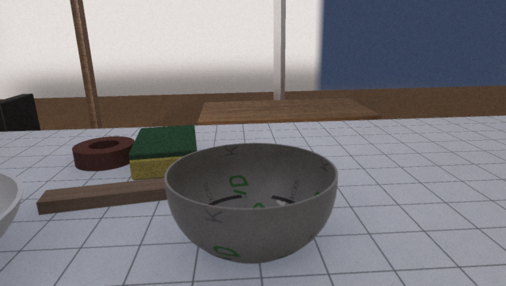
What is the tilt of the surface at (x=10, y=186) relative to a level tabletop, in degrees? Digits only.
70
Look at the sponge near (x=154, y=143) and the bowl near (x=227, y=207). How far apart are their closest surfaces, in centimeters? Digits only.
6.7
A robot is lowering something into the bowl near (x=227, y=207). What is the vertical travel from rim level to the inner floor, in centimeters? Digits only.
4.8
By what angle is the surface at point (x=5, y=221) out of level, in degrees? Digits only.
68
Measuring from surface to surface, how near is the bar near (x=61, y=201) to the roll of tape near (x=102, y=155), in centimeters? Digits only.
6.2
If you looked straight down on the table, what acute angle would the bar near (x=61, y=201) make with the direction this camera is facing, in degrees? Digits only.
77
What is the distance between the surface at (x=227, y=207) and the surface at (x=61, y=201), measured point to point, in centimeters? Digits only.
13.2
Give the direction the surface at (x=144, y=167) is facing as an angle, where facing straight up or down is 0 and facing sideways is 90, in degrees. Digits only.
90
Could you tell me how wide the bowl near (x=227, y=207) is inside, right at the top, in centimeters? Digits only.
10.8
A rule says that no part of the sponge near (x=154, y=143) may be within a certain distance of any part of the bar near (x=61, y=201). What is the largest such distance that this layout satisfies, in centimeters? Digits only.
2.2
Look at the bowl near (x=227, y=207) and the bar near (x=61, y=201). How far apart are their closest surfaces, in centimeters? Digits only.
2.6
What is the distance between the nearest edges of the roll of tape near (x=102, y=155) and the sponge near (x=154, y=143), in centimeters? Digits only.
0.4
